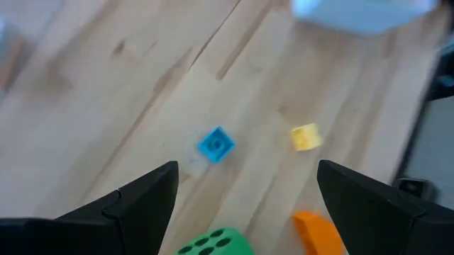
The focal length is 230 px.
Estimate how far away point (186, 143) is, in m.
0.290
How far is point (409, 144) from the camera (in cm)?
39.0
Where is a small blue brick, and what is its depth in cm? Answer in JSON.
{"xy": [216, 144], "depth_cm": 28.2}
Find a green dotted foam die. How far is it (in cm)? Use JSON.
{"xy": [223, 241], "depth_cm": 22.7}
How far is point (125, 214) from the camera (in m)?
0.063
